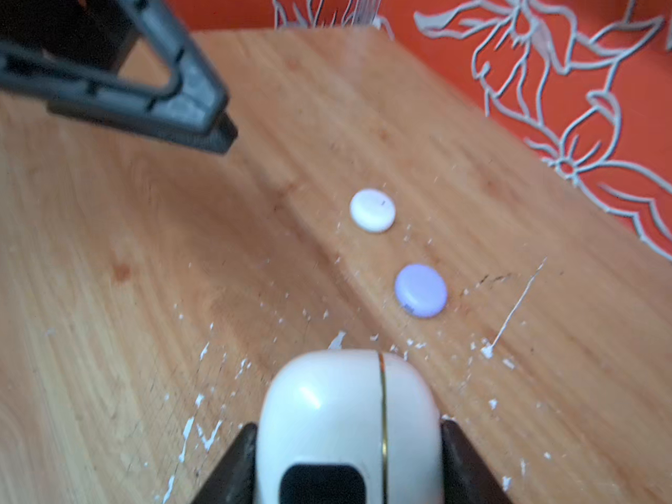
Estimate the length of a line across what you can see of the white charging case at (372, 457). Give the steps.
True span ≈ 4.1 cm
Opposite edges: (255, 457), (441, 457)
Span in the image = 441 - 255 = 186 px
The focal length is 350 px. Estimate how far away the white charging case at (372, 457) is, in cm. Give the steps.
Depth = focal length * true span / span in the image = 350 * 4.1 / 186 = 7.7 cm
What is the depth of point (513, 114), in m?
0.627
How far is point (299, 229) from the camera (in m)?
0.350
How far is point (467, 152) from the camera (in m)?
0.532
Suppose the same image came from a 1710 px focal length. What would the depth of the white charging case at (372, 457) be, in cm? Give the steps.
Depth = focal length * true span / span in the image = 1710 * 4.1 / 186 = 37.7 cm
